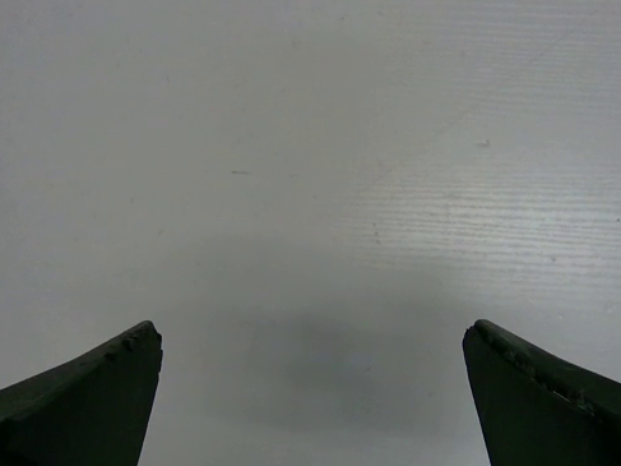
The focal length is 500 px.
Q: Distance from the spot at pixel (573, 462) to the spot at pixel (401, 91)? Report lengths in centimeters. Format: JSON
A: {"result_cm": 24.8}
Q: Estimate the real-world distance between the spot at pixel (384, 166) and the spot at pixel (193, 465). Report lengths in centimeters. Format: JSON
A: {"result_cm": 22.6}
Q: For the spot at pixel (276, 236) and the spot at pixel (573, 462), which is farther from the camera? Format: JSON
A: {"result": "spot at pixel (276, 236)"}
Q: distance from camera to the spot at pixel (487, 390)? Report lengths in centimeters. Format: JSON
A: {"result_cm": 12.6}
